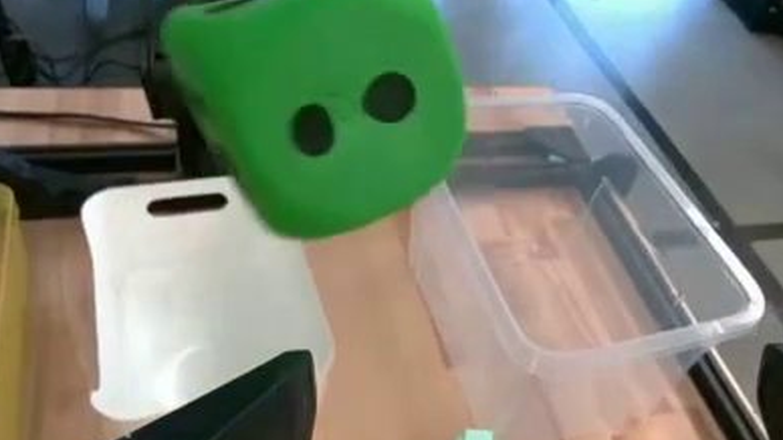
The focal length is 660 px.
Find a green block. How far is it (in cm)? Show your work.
Position in the image: (317, 75)
Opposite edges: (206, 140), (452, 47)
Size in the image = √((452 − 206)² + (140 − 47)²) = 263 px
Physical size ≈ 8.5 cm
Depth = focal length × physical size / size in the image = 660 × 8.5 / 263 = 21.3 cm
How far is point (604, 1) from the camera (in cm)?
322.4
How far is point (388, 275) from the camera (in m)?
0.576
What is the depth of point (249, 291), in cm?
52.6
